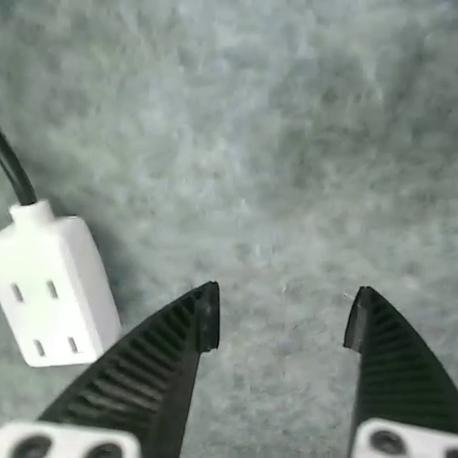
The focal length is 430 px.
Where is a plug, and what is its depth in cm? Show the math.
Location: (48, 274)
Opposite edges: (24, 206), (77, 363)
Apparent span = sqrt((77 - 24)^2 + (363 - 206)^2) = 166 px
Real span ≈ 5.7 cm
Distance = focal length * real span / apparent span = 430 * 5.7 / 166 = 14.8 cm
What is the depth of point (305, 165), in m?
0.14
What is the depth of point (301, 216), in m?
0.15
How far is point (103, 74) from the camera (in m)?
0.13
